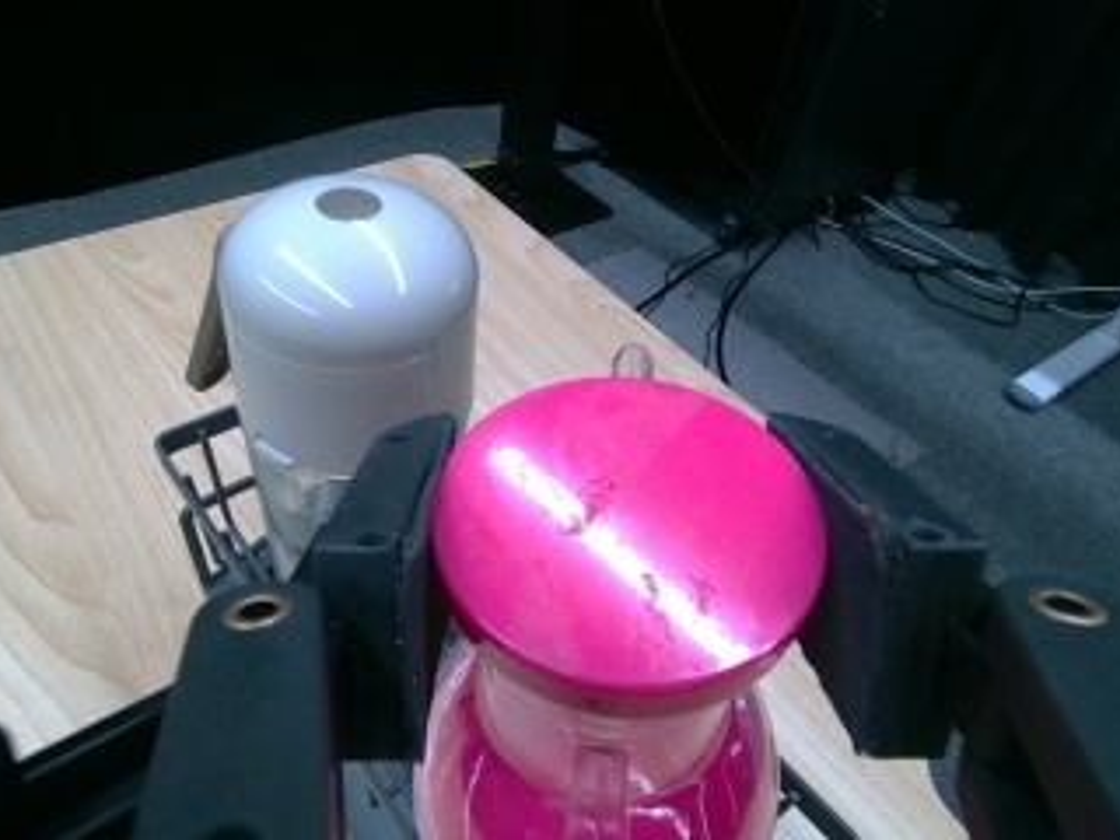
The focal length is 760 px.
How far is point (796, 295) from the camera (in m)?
1.643
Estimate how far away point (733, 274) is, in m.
1.670
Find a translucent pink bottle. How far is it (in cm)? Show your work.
Location: (635, 540)
Endpoints: (453, 603), (799, 626)
Span in the image = √((799 − 453)² + (626 − 603)²) = 347 px
Actual span ≈ 3.1 cm
Depth = focal length × actual span ÷ span in the image = 760 × 3.1 ÷ 347 = 6.8 cm
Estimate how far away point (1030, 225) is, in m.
1.810
